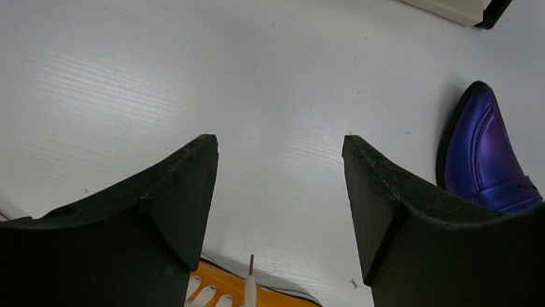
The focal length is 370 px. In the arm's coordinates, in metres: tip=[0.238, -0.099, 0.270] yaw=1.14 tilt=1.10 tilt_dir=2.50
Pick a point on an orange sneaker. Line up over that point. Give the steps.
Orange sneaker: at (219, 296)
Spot straight below the gripper: (196, 156)
Gap right in the picture: about 0.019 m
Gap up in the picture: about -0.127 m
Picture right, in the arm's axes = (cos(yaw), sin(yaw)) = (cos(1.14), sin(1.14)) = (0.418, 0.909)
Picture up, in the arm's axes = (-sin(yaw), cos(yaw)) = (-0.909, 0.418)
Move = gap right * picture right + gap up * picture up = 0.019 * (0.418, 0.909) + (-0.127) * (-0.909, 0.418) = (0.123, -0.036) m
New position = tip + move = (0.238, -0.099) + (0.123, -0.036) = (0.361, -0.135) m
Length of the move = sqrt(0.123^2 + (-0.036)^2) = 0.128 m
Lined up already (within 0.02 m)? 0.128 >= 0.02, so no
